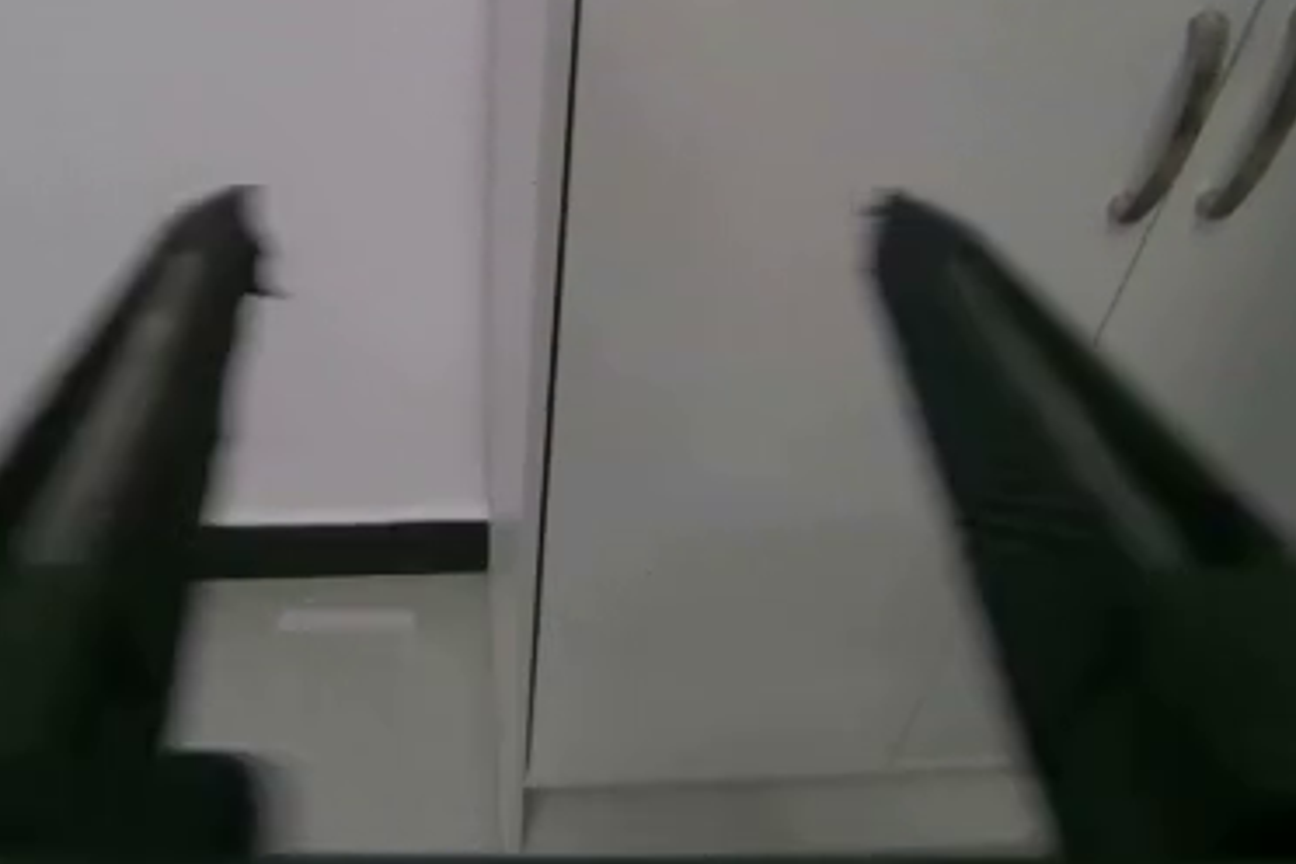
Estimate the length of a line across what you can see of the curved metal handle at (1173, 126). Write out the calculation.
Physical size: about 7.4 cm
Opposite edges: (1131, 221), (1223, 14)
Size in pixels = sqrt((1223 - 1131)^2 + (221 - 14)^2) = 227 px
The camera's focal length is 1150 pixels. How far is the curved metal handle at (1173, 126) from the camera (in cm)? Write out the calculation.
Distance = focal length * physical size / size in pixels = 1150 * 7.4 / 227 = 37.5 cm
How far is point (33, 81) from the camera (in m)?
0.61
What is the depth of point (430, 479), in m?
0.82
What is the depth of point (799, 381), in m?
0.44
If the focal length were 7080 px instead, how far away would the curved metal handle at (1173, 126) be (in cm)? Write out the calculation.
Distance = focal length * physical size / size in pixels = 7080 * 7.4 / 227 = 230.8 cm
